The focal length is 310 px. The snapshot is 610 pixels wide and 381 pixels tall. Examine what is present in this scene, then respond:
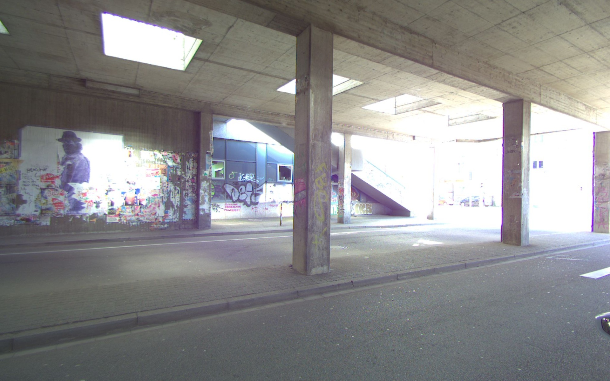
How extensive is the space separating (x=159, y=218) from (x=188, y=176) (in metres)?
1.86

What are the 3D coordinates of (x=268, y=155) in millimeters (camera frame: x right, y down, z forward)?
(-2203, -2051, 17722)

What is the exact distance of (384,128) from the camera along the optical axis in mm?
17302

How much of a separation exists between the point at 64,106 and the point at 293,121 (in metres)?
9.03

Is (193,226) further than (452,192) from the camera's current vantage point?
No

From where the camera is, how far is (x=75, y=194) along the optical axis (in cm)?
1032

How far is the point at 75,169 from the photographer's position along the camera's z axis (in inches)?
406

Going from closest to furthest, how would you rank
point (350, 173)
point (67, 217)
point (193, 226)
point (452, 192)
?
point (67, 217) < point (193, 226) < point (350, 173) < point (452, 192)

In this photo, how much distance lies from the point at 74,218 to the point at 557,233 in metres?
16.8

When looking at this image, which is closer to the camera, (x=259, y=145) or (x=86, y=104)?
(x=86, y=104)

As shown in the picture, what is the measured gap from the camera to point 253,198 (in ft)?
56.8

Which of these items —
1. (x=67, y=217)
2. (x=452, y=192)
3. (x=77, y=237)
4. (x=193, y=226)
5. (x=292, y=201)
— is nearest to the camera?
(x=292, y=201)

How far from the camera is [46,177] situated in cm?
995

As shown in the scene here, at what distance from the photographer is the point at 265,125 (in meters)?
15.1

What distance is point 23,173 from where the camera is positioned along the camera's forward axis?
966 centimetres

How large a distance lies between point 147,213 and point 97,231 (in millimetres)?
1619

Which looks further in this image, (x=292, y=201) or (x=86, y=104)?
(x=86, y=104)

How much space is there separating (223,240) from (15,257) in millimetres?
4676

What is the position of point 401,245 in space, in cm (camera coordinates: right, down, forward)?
(267, 144, 890)

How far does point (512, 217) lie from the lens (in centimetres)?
903

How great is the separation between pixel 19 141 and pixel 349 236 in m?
10.7

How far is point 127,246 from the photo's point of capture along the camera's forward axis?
8314 millimetres

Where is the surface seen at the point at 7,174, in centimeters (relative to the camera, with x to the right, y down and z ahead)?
(-906, -54, 946)
